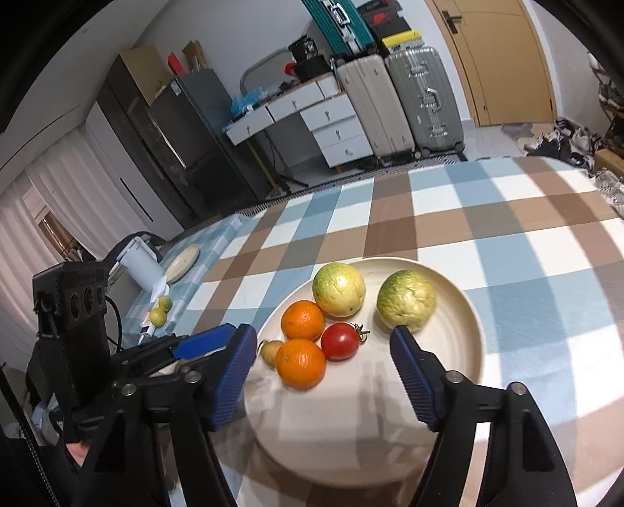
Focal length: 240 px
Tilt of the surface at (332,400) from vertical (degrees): 89°
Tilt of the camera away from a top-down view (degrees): 57°
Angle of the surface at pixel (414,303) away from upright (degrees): 50°
